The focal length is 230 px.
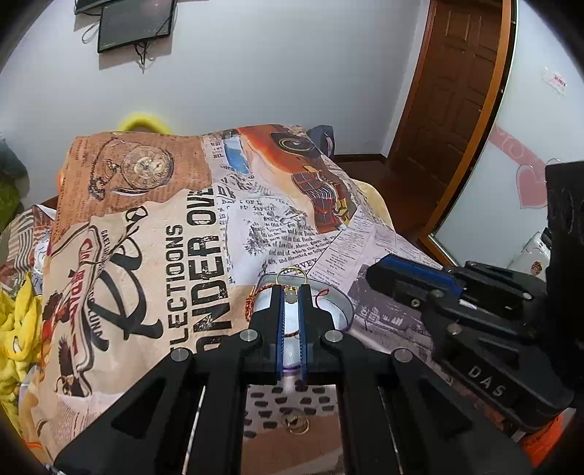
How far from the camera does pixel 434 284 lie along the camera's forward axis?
0.338 feet

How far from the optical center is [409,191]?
5.830ft

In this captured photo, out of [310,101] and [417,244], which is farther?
[310,101]

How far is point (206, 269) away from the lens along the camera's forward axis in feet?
0.80

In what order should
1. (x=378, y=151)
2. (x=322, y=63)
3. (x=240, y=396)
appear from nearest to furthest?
(x=240, y=396) → (x=322, y=63) → (x=378, y=151)

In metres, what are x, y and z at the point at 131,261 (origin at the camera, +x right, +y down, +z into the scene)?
(-0.192, 0.030, 0.217)

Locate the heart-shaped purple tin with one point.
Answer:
[337, 312]

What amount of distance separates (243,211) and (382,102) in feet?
6.32

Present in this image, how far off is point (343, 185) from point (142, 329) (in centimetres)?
45.4

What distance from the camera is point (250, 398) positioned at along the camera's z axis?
6.19 inches

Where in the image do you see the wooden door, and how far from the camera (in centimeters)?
[456,84], 108.9 centimeters

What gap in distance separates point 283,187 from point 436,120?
1.74 meters

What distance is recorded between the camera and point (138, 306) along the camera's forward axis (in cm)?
19.1

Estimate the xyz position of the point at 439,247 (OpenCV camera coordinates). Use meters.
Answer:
(0.857, 0.067, 1.108)

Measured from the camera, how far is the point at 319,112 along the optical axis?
1451 millimetres

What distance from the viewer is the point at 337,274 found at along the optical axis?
10.67 inches

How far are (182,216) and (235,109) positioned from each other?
117.2 centimetres

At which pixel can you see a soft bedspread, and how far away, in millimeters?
[153, 255], 234 millimeters

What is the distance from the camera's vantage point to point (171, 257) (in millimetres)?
242

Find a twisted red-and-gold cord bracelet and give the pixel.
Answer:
[249,305]

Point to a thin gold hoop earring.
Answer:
[291,274]

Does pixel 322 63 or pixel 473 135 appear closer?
pixel 473 135
